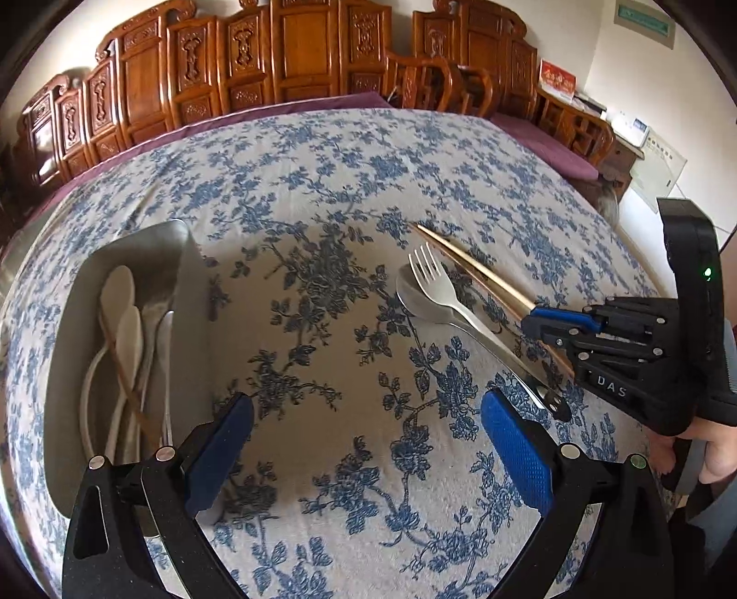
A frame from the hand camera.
Depth to the point at 269,321, please.
7.5 in

distance from camera to the round table at 350,161?
12.8 in

Compared with the point at 376,70, is the metal tray at 138,249 closer to the camera? Answer yes or no.
yes

Say the depth of the point at 158,441.
5.2 in

please estimate depth for the point at 240,368
6.7 in

For this image, determine the depth of the point at 394,412.
6.4 in

Is distance camera to the point at 571,117 smaller than 15 in? Answer yes or no.
no

